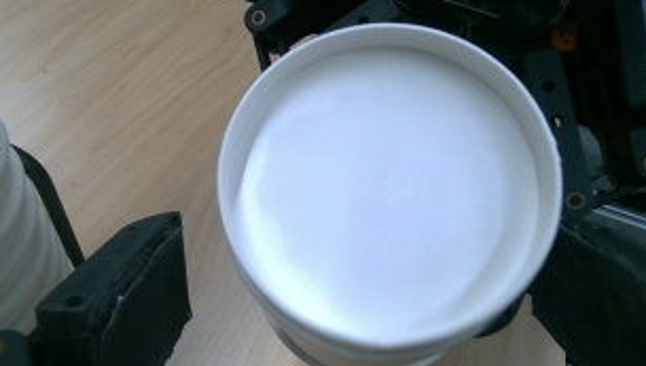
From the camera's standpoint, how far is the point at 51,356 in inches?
2.48

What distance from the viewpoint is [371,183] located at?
0.078 m

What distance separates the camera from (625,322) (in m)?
0.069

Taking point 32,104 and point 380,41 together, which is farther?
point 32,104

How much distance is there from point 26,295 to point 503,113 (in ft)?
0.516

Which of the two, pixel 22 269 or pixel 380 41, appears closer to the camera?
pixel 380 41

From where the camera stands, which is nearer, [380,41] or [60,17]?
[380,41]

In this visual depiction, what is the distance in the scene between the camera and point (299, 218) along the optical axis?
0.076 metres

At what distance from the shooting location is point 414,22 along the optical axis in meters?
0.143

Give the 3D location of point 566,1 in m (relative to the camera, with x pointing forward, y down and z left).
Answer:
(0.129, -0.049, -0.066)

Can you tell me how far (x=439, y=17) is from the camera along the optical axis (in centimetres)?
14.0

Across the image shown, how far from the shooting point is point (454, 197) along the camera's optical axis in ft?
0.254

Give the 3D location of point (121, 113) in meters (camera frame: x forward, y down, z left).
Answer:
(0.384, -0.058, 0.168)

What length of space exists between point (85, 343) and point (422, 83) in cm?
6.8

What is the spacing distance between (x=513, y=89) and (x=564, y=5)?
2.69 inches

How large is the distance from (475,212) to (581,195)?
69mm

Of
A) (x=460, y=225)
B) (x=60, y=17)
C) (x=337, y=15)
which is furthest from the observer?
(x=60, y=17)

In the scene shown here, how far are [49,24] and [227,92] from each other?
205mm

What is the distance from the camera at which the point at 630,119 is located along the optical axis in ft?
0.426

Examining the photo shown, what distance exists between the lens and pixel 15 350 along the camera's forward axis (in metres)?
0.060

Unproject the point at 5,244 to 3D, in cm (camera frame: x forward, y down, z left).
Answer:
(13.6, 1.9, 9.7)

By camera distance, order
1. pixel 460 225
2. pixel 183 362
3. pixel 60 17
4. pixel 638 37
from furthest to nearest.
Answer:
1. pixel 60 17
2. pixel 183 362
3. pixel 638 37
4. pixel 460 225

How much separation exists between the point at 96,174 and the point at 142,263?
0.953ft
